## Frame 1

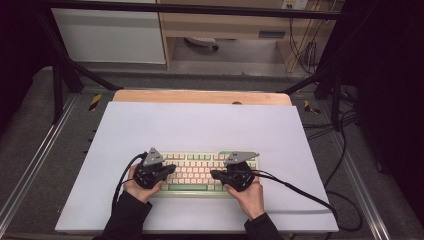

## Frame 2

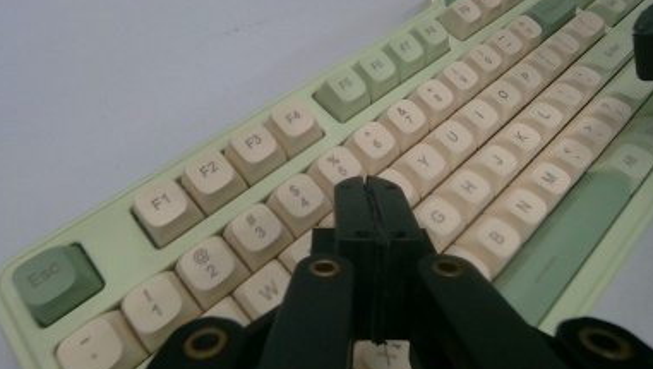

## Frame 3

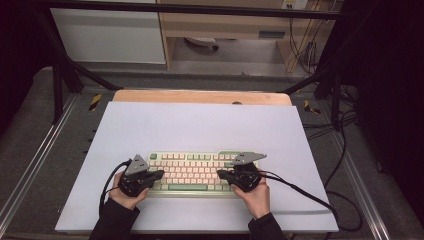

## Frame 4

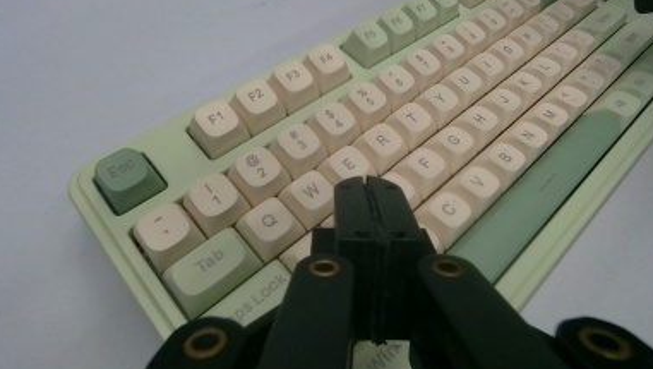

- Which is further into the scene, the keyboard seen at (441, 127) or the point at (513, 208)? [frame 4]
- The keyboard seen at (441, 127) is deeper.
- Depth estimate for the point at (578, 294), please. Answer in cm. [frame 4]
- 15.0 cm, roughly.
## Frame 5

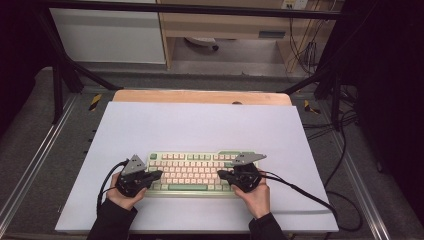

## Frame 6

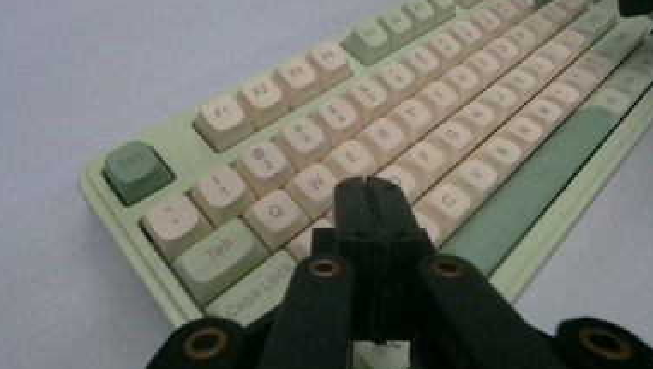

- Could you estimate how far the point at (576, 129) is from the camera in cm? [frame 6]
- Around 16.9 cm.
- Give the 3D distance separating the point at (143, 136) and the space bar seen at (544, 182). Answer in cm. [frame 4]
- That's roughly 15.9 cm.
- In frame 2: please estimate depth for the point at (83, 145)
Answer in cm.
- 18.2 cm from the camera.
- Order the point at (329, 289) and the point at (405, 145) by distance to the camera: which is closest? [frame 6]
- The point at (329, 289) is closer.
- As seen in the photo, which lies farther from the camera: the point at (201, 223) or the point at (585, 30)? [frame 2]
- The point at (585, 30), by depth.
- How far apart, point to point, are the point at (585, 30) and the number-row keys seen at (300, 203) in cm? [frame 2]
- approx 18.3 cm
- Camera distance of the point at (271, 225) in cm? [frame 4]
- Around 12.7 cm.
